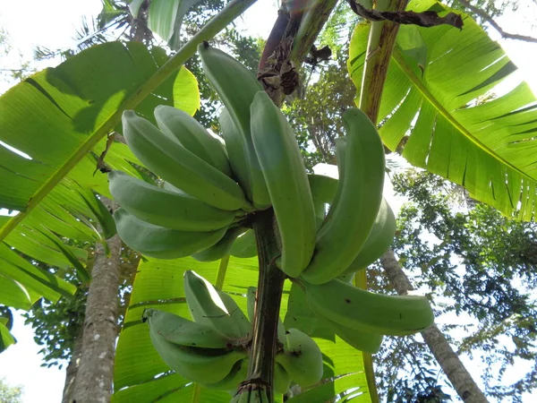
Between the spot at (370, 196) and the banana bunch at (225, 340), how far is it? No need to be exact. 21 cm
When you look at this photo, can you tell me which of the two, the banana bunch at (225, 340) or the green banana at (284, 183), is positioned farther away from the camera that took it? The banana bunch
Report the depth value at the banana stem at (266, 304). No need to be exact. 58 cm
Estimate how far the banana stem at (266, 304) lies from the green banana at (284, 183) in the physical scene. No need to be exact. 12 cm
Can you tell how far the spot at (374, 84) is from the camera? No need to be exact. 78 cm
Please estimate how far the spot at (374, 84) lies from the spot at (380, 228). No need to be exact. 22 cm
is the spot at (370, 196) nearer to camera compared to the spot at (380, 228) Yes
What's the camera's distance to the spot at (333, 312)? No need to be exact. 58 cm
